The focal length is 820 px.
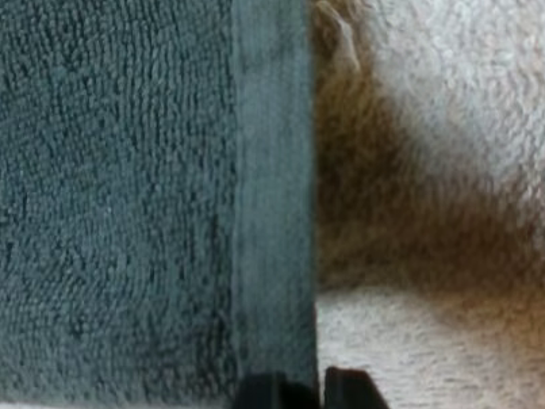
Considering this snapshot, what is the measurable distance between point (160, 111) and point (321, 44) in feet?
0.14

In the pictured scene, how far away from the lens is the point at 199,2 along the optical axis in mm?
135

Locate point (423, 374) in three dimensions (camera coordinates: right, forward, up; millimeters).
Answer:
(32, 173, -35)

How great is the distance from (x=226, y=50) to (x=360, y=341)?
74 mm

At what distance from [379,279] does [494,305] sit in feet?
0.08

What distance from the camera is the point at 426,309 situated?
0.17 meters

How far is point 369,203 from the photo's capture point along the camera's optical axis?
0.17m

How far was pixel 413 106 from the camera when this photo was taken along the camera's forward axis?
0.530 ft

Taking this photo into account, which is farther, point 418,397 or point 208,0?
point 418,397

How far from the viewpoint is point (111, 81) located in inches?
5.61

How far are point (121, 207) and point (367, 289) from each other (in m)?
0.06

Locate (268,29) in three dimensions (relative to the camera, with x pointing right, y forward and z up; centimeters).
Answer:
(-0.1, 13.2, 2.8)

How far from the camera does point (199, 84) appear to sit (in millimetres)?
136

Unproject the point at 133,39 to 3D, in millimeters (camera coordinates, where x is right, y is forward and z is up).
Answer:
(-24, 140, 28)

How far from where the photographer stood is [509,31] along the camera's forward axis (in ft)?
0.49

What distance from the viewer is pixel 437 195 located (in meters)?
0.16

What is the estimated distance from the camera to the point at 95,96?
0.14 m

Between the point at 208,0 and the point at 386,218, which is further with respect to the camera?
the point at 386,218

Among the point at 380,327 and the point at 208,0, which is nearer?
the point at 208,0

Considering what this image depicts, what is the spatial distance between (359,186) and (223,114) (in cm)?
4.5

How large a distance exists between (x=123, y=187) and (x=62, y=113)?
0.02 meters
